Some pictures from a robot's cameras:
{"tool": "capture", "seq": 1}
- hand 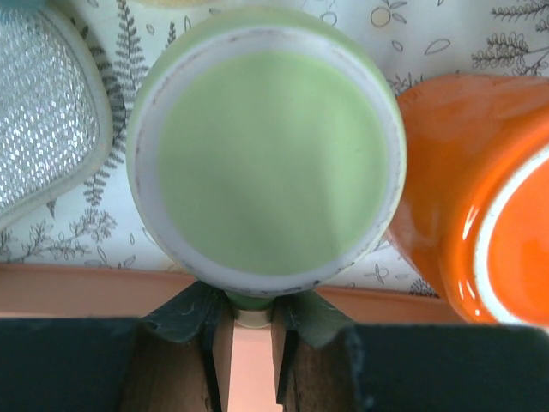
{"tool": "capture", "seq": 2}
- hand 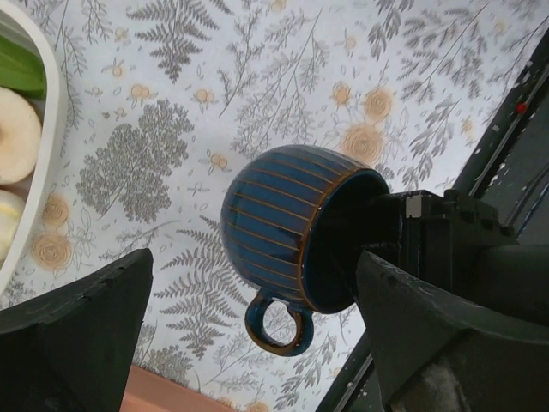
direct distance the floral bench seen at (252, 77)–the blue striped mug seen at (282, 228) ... 22.9 cm.
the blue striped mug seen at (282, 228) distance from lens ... 16.2 cm.
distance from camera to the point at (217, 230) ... 37.1 cm.
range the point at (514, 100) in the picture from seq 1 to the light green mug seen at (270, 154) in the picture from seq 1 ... 8.1 cm.
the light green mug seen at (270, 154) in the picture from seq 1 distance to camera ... 7.5 cm.
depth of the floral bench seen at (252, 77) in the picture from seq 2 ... 34.8 cm.
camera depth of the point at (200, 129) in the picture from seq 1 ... 7.4 cm.
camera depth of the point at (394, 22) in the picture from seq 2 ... 35.6 cm.
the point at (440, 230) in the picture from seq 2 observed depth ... 14.6 cm.
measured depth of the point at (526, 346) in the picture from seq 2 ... 5.6 cm.
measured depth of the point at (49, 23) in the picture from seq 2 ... 31.8 cm.
